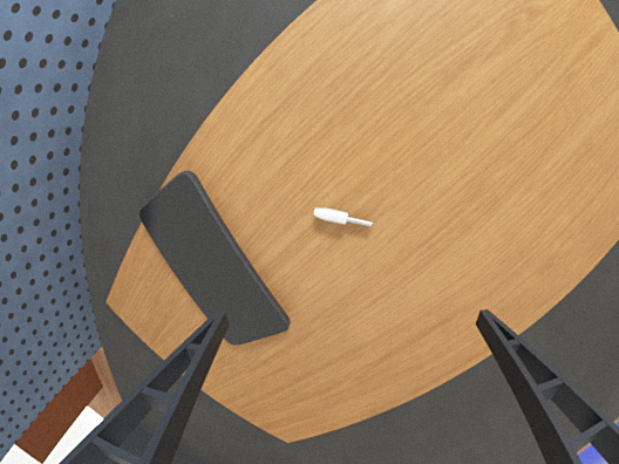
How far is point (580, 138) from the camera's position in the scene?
128 millimetres

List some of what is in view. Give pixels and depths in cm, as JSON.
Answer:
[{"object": "phone", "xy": [210, 260], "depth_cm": 21.2}, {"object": "plug", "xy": [339, 217], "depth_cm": 17.9}]

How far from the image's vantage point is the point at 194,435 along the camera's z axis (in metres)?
0.398

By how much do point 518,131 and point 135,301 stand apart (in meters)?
0.400

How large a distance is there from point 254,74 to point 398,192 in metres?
0.127

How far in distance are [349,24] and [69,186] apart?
577 millimetres

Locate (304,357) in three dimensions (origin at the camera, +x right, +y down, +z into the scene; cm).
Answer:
(-0.6, 12.2, 24.6)

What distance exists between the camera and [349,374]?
245 mm

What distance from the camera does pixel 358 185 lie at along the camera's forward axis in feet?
0.583

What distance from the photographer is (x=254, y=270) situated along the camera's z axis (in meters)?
0.214

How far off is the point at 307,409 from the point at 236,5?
0.403 m

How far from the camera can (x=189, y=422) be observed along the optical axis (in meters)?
0.373

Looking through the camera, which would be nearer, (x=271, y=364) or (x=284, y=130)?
(x=284, y=130)

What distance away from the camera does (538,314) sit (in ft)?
0.614

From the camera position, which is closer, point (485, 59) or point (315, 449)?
point (485, 59)

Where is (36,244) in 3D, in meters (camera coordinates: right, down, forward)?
(-0.536, 0.031, 0.347)

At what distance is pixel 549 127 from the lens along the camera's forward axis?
0.437ft
